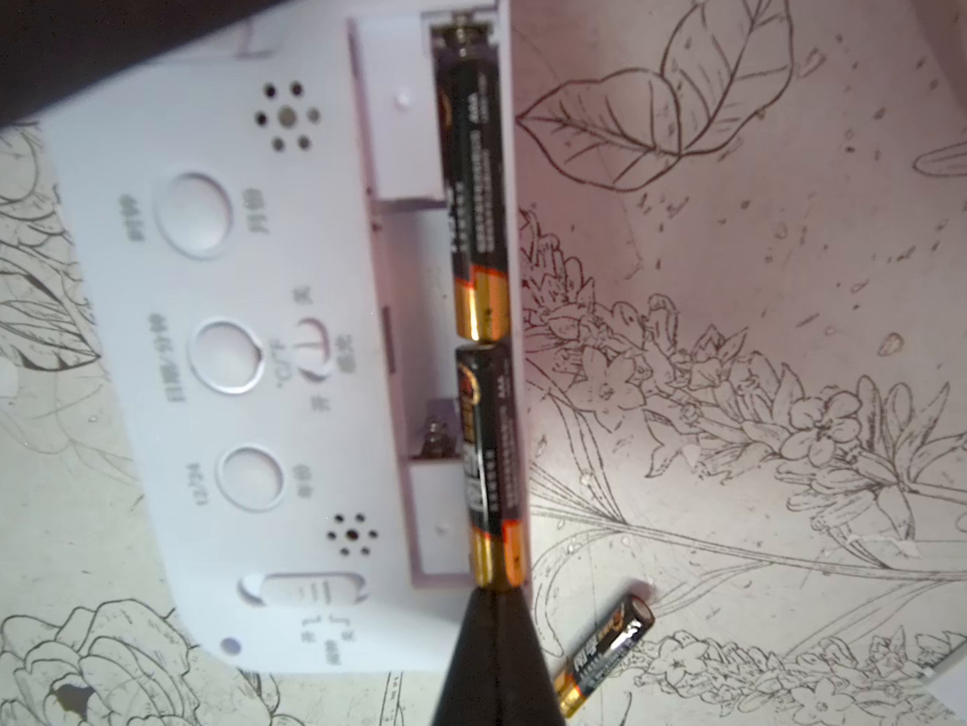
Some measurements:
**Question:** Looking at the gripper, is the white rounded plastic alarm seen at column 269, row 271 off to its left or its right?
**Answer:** left

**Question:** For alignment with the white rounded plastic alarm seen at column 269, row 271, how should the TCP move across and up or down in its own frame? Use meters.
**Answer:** 0.038 m left, 0.062 m up

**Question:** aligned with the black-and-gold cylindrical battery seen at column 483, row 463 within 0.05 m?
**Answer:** yes

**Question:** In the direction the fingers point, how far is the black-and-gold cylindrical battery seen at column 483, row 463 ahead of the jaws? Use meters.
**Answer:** 0.007 m

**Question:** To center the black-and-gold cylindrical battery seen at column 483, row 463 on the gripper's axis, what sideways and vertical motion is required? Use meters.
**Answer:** 0.003 m left, 0.030 m up

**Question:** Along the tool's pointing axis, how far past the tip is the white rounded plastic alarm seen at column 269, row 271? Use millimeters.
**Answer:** 13 mm

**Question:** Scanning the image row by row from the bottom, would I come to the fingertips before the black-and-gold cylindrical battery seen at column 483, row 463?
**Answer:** yes

